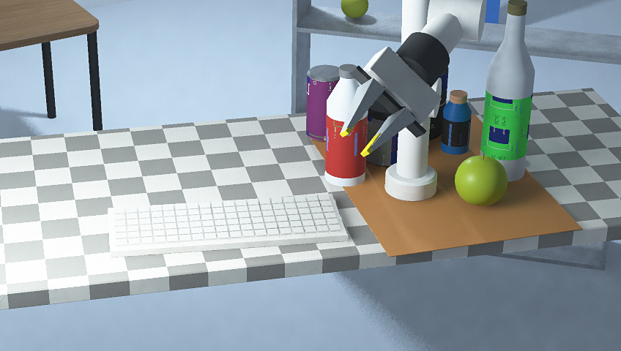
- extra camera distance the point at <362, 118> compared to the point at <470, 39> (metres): 0.35
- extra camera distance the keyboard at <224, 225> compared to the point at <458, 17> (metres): 0.27
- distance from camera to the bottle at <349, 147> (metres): 2.14
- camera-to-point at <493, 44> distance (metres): 3.32
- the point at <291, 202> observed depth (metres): 2.09
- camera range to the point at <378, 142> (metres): 1.67
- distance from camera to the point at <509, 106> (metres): 2.13
